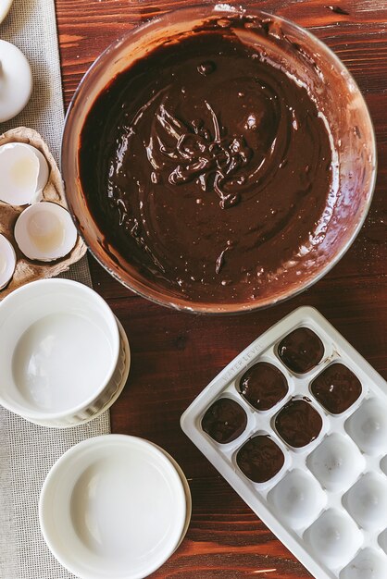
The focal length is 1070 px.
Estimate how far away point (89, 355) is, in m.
0.740
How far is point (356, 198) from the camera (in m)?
0.704
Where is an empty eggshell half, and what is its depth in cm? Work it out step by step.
Pixel: (45, 232)
Opposite edges: (15, 227), (76, 237)
Apparent size = sqrt((76 - 15)^2 + (237 - 227)^2) = 62 px
True size ≈ 4.3 cm
Depth = focal length * true size / apparent size = 1070 * 4.3 / 62 = 74.2 cm
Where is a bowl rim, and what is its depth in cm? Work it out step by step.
Pixel: (221, 305)
Opposite edges: (213, 6), (230, 314)
Apparent size = sqrt((230 - 213)^2 + (314 - 6)^2) = 308 px
True size ≈ 20.0 cm
Depth = focal length * true size / apparent size = 1070 * 20.0 / 308 = 69.5 cm
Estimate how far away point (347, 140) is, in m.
0.711
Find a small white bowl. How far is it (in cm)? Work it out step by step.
Pixel: (113, 509)
Opposite edges: (46, 542), (180, 474)
Apparent size = sqrt((180 - 46)^2 + (542 - 474)^2) = 150 px
True size ≈ 10.3 cm
Depth = focal length * true size / apparent size = 1070 * 10.3 / 150 = 73.5 cm
